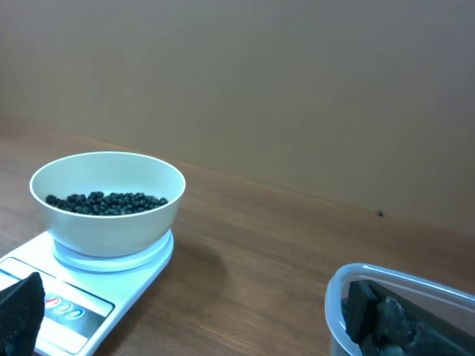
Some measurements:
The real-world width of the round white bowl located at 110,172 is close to 0.131 meters.
